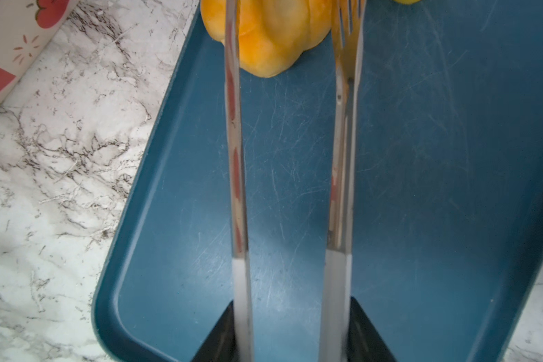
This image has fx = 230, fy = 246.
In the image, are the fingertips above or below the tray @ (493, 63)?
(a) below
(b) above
(a)

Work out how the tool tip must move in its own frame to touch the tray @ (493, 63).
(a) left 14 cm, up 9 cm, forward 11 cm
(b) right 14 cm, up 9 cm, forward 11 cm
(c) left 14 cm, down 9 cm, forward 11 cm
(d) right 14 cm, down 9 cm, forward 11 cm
(b)

